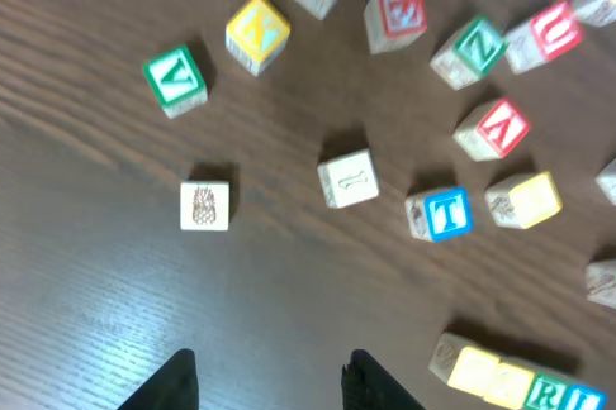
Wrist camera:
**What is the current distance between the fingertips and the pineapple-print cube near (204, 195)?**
About 7.0 in from the pineapple-print cube near (204, 195).

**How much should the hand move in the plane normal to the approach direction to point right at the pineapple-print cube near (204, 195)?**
You'd move 1.5 in left and 0.9 in down.

